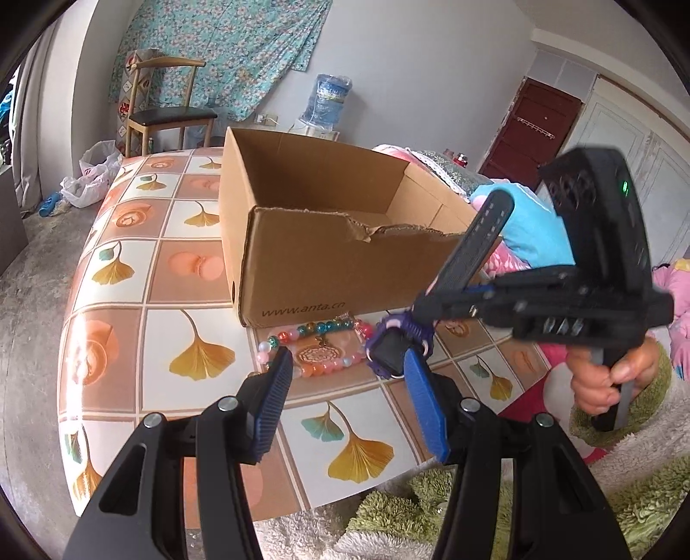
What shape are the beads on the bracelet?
Round, like small balls
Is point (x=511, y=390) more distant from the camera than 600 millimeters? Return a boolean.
False
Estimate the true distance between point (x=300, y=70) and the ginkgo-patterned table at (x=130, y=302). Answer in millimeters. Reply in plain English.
The Euclidean distance from point (x=300, y=70) to the ginkgo-patterned table at (x=130, y=302) measures 1887 millimeters.
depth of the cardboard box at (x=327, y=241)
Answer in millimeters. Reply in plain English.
The camera's distance to the cardboard box at (x=327, y=241) comes out to 168 millimeters.
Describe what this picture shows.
A wide-angle view from a gripper with blue-padded jaws shows an open cardboard box, a colorful beaded bracelet and a dark watch-like object on a ginkgo-patterned table, with a hand holding another black gripper on the right and a chair and water jug in the background.
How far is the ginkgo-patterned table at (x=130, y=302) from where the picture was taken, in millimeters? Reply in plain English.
The scene depth at the ginkgo-patterned table at (x=130, y=302) is 172 millimeters.
